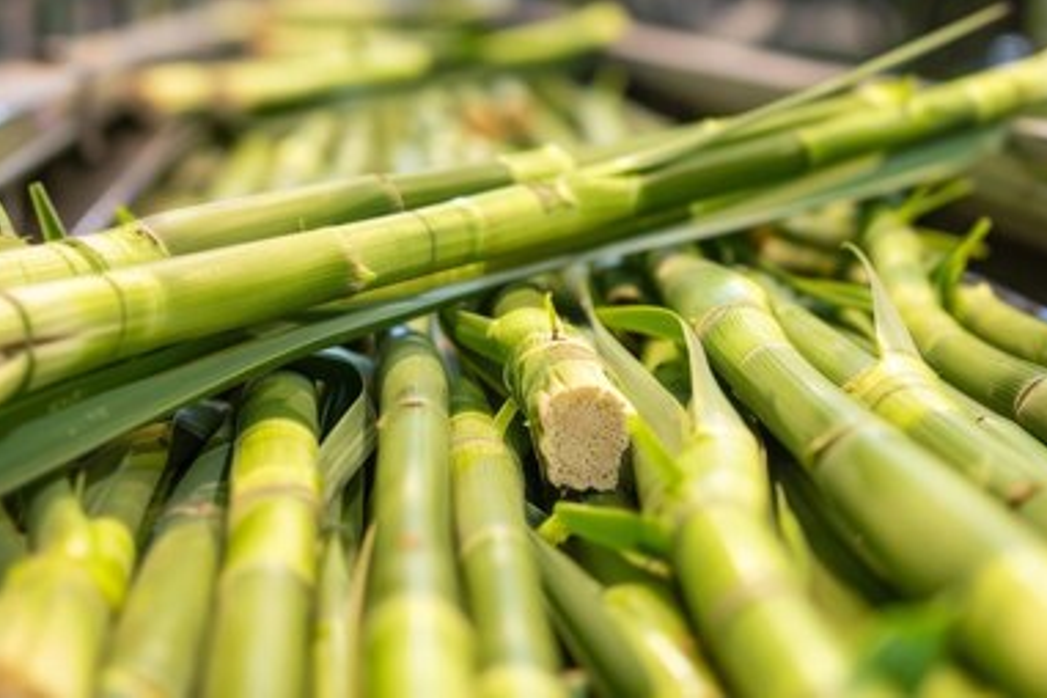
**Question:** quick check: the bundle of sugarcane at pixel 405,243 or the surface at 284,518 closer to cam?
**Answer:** The surface at 284,518 is closer.

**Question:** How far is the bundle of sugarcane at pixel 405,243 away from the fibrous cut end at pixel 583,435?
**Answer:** Straight line: 11 centimetres.

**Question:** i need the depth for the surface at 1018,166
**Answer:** 99 centimetres, roughly.

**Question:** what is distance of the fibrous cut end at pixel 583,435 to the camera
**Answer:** Depth: 66 centimetres.

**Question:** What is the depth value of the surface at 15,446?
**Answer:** Roughly 61 centimetres from the viewpoint.

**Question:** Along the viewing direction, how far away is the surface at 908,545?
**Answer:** About 56 centimetres from the camera.

